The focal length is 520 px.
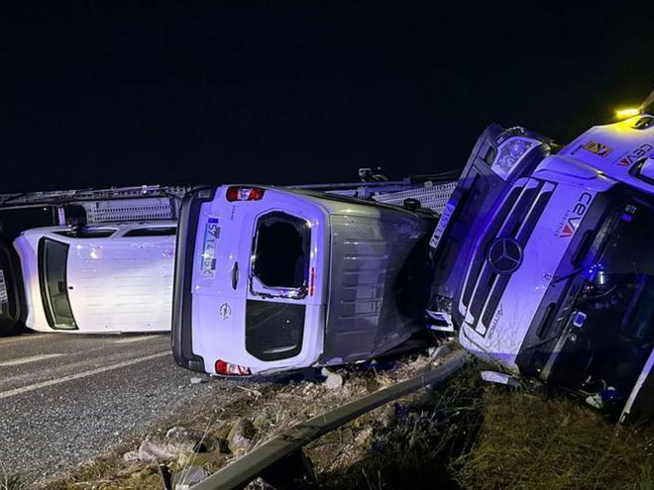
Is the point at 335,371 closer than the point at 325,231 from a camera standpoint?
No

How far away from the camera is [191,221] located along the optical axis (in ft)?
14.1

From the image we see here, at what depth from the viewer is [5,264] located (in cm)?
668

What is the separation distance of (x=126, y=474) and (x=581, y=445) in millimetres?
2668

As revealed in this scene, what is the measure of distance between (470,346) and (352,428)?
107 cm

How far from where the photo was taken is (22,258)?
6.77 meters

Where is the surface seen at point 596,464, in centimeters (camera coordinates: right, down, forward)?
(139, 114, 258)

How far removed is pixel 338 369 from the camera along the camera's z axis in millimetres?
4658

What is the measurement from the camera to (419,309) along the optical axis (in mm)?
4721

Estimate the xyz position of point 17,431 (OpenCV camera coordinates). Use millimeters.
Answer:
(-2274, 1375, 3997)

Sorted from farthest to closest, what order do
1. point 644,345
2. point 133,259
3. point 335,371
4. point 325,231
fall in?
point 133,259 → point 335,371 → point 325,231 → point 644,345

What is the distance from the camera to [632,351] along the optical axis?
10.2 feet

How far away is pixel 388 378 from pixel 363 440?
1380mm

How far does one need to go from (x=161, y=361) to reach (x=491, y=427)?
12.0 ft

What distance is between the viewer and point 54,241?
21.8ft

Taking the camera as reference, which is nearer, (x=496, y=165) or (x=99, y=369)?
(x=496, y=165)

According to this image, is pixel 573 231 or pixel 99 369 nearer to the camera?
pixel 573 231

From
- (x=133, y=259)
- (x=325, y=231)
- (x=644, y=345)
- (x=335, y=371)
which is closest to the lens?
(x=644, y=345)

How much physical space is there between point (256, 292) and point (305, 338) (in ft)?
1.69

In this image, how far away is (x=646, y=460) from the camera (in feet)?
8.27

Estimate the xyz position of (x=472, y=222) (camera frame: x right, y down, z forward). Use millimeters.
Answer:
(1262, -198, 4396)

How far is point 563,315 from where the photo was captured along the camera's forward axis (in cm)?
319

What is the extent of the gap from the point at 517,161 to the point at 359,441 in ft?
8.53
